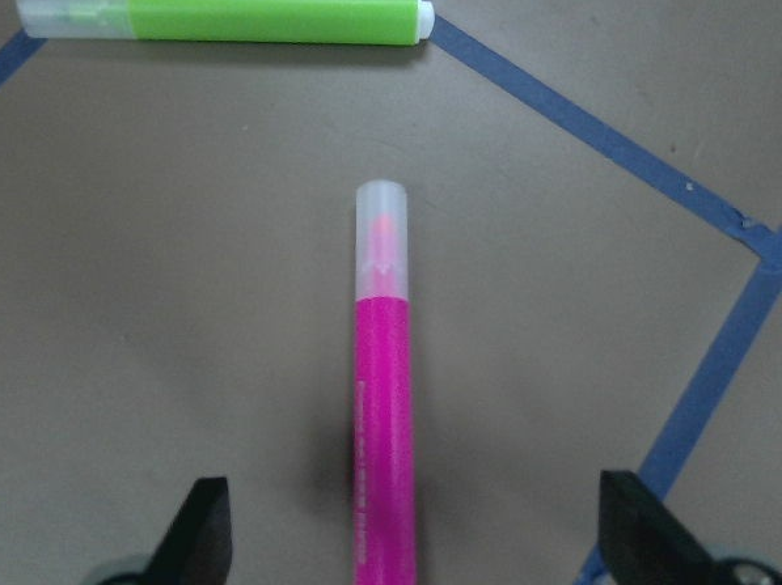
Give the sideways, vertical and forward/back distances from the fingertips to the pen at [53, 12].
To get to the pen at [53, 12]: 112 mm left, 136 mm up and 48 mm forward.
